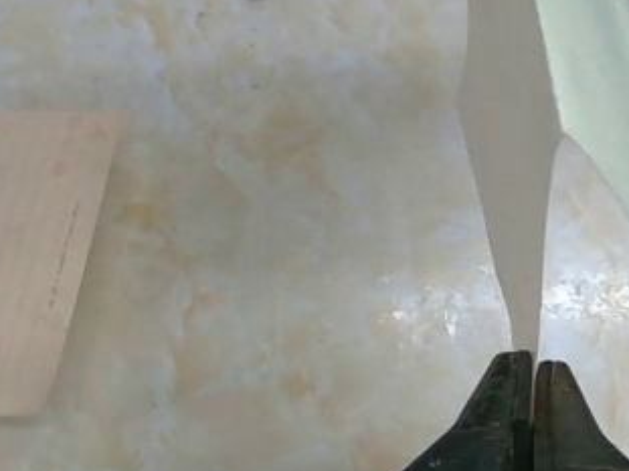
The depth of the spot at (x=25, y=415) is 0.41 m.
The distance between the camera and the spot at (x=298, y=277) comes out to 0.43 m.
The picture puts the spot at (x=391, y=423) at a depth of 0.39 m.
